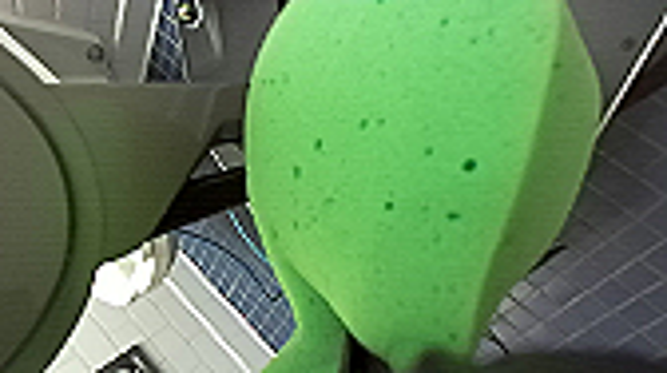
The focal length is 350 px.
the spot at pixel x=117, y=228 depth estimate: 14.8 centimeters
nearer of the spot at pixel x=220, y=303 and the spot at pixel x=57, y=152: the spot at pixel x=57, y=152
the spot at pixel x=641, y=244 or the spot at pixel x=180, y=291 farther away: the spot at pixel x=180, y=291
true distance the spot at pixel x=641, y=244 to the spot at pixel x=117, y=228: 78.0 centimeters
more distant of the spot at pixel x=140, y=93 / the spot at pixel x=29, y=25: the spot at pixel x=29, y=25
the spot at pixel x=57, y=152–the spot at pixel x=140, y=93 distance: 6.5 centimeters
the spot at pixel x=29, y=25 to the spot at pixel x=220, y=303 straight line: 89.0 centimeters
